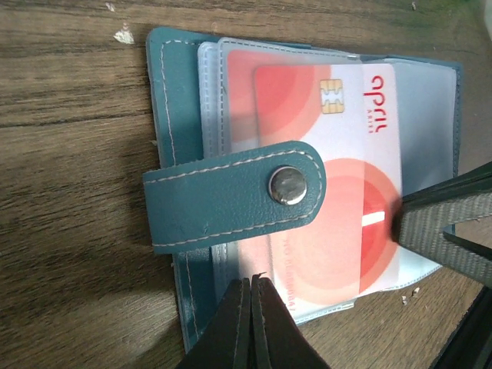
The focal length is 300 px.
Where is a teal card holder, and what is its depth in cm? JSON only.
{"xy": [183, 218], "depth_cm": 7.2}
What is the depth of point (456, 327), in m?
0.217
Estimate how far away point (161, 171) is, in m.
0.071
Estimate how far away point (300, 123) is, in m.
0.095
